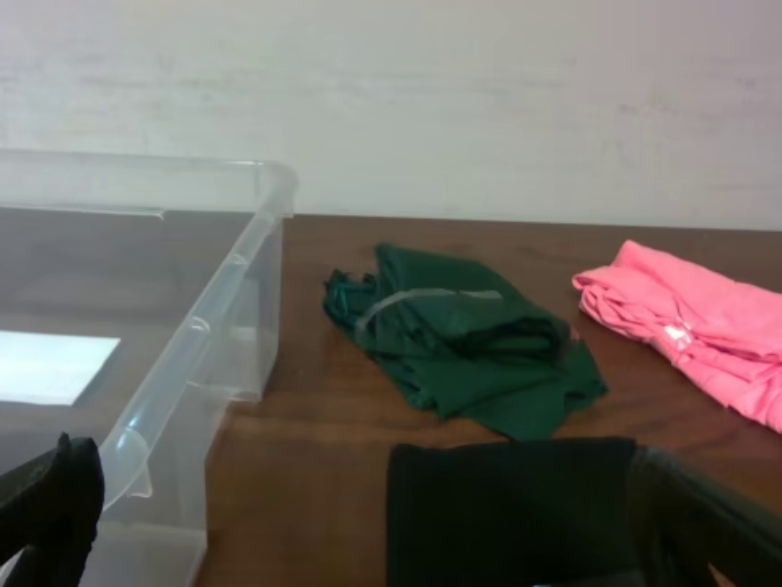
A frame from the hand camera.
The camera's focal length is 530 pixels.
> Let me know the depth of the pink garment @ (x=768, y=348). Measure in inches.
Roughly 14.3in
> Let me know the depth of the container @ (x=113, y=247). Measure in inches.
Roughly 14.9in
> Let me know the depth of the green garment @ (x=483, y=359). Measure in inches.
Roughly 13.8in
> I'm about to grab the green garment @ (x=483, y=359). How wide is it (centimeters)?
Roughly 17.7cm
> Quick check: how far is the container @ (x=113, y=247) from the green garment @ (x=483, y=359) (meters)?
Roughly 0.272m
